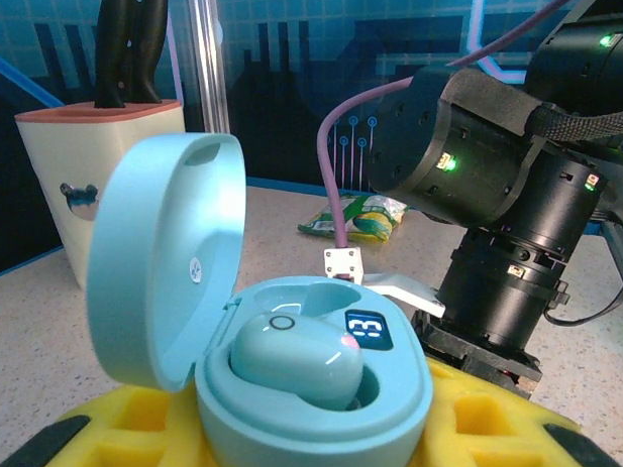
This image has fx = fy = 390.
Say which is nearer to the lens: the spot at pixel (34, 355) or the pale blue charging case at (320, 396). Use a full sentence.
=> Weighing the spot at pixel (34, 355) against the pale blue charging case at (320, 396) for camera distance, the nearer is the pale blue charging case at (320, 396).
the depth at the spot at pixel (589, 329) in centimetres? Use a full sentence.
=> The spot at pixel (589, 329) lies at roughly 37.8 centimeters from the camera.
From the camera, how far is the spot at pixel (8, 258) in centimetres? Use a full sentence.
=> From the viewpoint of this photo, the spot at pixel (8, 258) is 54.2 centimeters away.
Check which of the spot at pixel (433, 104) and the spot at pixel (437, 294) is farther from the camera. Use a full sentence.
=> Seen from the camera, of the spot at pixel (433, 104) and the spot at pixel (437, 294) the further one is the spot at pixel (437, 294).
